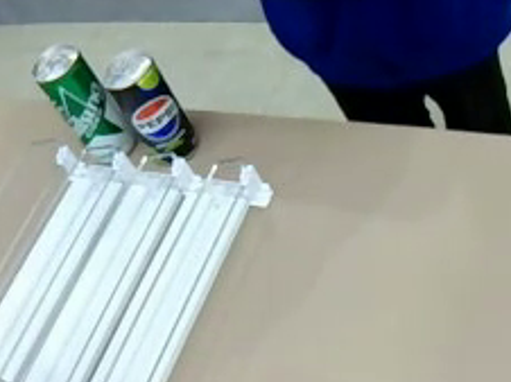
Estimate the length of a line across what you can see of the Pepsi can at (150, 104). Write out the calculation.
True size ≈ 12.2 cm
Endpoints: (116, 55), (186, 155)
Size in pixels = √((186 - 116)² + (155 - 55)²) = 122 px
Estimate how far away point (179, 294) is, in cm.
70.4
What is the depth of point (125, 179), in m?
0.81
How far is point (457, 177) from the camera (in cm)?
68.1
